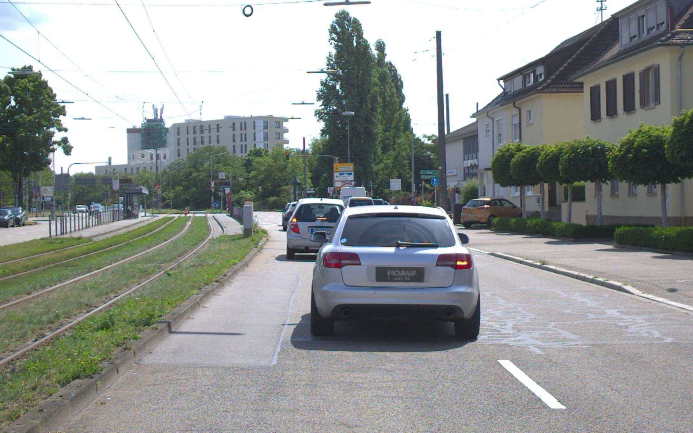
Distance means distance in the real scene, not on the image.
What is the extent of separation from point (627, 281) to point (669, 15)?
2781 cm

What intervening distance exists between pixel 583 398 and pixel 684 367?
2.23 m

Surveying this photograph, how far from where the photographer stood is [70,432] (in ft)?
28.0

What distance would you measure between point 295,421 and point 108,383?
1.85 metres

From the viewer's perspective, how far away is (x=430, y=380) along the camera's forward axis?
36.3ft

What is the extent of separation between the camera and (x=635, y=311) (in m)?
18.3

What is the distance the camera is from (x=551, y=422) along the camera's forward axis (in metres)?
9.04

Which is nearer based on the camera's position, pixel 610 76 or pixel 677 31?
pixel 677 31

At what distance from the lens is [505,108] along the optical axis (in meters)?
77.3

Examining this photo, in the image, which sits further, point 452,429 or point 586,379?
point 586,379

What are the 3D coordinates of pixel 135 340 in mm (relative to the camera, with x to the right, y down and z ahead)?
(-2030, 1188, 12547)

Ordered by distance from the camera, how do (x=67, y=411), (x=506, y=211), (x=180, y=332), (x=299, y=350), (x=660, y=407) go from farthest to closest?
(x=506, y=211) → (x=180, y=332) → (x=299, y=350) → (x=660, y=407) → (x=67, y=411)

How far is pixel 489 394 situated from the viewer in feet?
33.8

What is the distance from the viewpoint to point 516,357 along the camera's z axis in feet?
41.7

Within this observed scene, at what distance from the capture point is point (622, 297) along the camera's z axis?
2066cm

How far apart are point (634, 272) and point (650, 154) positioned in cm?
1241

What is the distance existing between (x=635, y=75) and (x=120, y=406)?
4362 cm

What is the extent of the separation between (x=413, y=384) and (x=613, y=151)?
116 feet

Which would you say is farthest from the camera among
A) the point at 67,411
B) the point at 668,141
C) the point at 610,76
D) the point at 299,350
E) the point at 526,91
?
the point at 526,91

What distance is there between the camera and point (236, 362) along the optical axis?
12047 millimetres

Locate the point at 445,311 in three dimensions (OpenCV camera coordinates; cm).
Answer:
(100, 96, 1322)

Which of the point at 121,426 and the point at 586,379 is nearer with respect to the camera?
the point at 121,426

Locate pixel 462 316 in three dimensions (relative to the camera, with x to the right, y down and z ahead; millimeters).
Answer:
(1171, 1005, 13245)
